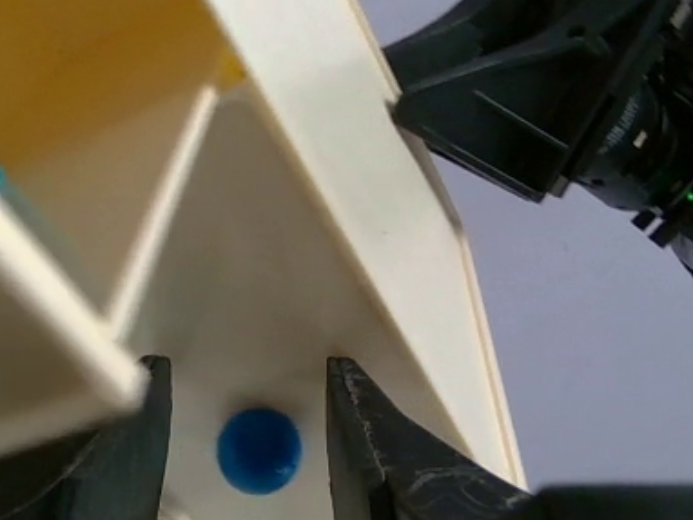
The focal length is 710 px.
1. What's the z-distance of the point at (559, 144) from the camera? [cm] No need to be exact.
around 29 cm
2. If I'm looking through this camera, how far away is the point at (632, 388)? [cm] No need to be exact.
around 68 cm
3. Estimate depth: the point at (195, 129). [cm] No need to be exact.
around 10 cm
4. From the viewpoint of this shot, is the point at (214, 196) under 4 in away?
no
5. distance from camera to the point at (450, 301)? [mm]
around 219 mm
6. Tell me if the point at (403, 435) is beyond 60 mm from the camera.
yes
